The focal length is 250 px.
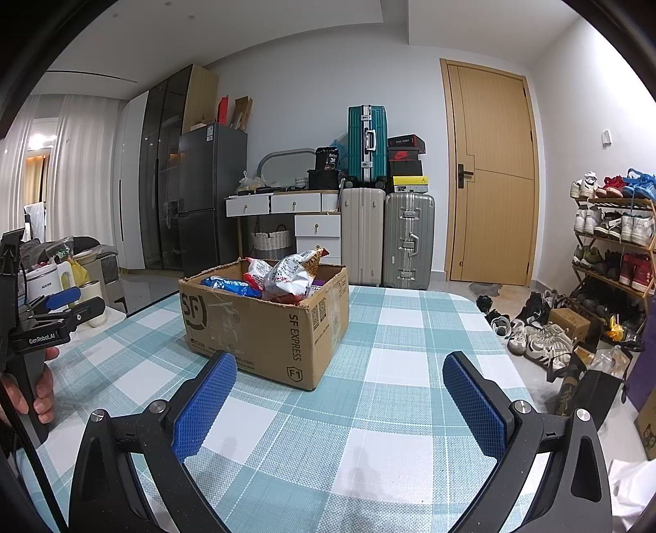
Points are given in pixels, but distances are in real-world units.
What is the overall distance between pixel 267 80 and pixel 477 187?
254.0 centimetres

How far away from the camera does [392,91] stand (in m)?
1.868

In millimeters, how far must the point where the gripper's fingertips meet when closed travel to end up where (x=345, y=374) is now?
205

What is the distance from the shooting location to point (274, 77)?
6.695 feet

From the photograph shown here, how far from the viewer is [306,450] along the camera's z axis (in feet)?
0.653

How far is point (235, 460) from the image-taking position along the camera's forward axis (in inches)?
7.00

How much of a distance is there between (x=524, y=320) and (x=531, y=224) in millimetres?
1386

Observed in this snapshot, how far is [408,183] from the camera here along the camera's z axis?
1.839 metres

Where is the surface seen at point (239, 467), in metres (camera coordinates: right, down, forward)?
(-0.092, 0.167, 0.171)

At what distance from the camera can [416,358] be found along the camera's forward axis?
1.137 feet

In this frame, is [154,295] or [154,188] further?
[154,188]

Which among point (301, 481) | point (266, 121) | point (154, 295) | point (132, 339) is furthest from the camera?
point (266, 121)

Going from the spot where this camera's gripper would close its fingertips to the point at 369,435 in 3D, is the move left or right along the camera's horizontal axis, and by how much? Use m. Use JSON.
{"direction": "right", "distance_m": 0.028}

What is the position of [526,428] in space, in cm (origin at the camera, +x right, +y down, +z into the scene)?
(5.5, 4.3, 5.0)

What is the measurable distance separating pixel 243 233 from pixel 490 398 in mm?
2573

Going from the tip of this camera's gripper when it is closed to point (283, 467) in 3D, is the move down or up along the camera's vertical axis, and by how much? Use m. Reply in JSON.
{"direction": "down", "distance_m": 0.128}

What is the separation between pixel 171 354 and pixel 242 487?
0.267 metres

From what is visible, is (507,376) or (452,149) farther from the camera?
(452,149)

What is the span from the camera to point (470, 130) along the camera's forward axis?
1849 millimetres

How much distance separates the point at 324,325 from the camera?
30.1 cm

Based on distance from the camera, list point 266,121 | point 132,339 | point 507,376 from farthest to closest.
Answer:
point 266,121 > point 132,339 > point 507,376

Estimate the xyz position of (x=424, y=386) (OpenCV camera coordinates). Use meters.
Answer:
(0.106, 0.129, 0.285)

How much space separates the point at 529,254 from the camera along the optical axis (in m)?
2.147

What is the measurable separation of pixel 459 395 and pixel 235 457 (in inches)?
8.31

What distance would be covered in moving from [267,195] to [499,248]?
2.306 m

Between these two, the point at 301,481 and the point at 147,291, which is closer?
the point at 301,481

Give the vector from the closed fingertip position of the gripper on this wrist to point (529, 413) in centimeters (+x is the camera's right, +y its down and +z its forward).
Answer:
(6.0, 0.5, -7.4)
